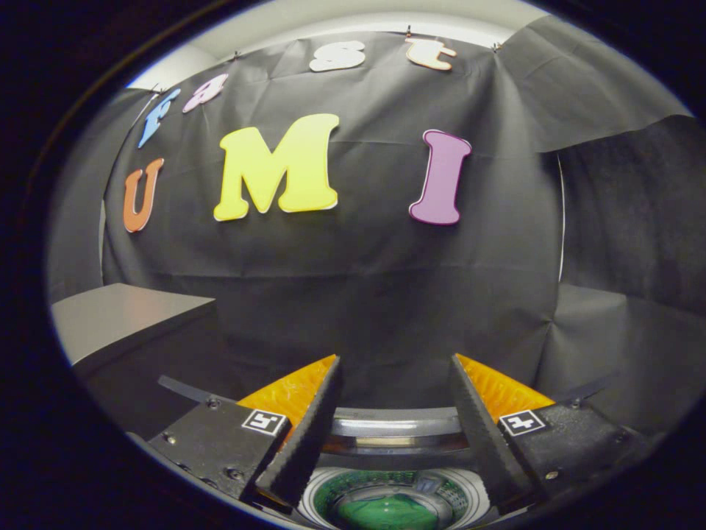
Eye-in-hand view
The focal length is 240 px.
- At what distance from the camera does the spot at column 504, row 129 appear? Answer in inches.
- 18.4 inches, roughly.
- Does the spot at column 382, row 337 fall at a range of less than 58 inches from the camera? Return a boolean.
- True
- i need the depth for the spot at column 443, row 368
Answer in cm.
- Its depth is about 63.8 centimetres.
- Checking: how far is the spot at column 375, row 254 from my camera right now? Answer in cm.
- That's 59.5 centimetres.
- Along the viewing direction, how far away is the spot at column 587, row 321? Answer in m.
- Maybe 0.336 metres.
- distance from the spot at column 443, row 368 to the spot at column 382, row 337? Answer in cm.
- About 23.8 centimetres.
